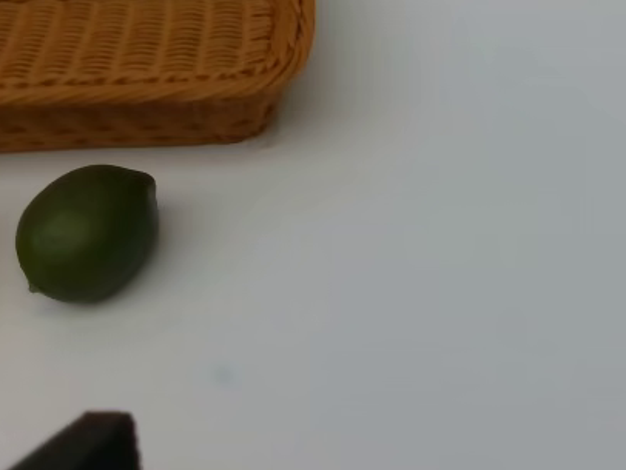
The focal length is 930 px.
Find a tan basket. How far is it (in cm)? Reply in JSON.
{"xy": [116, 16], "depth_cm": 63.6}
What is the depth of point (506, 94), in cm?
57.6
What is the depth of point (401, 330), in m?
0.454
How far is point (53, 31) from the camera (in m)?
0.626
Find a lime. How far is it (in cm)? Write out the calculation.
Location: (88, 233)
Edge pixels: (87, 167), (87, 302)
Span in the image = 302 - 167 = 135 px
Physical span: about 6.9 cm
Depth = focal length * physical span / span in the image = 930 * 6.9 / 135 = 47.5 cm
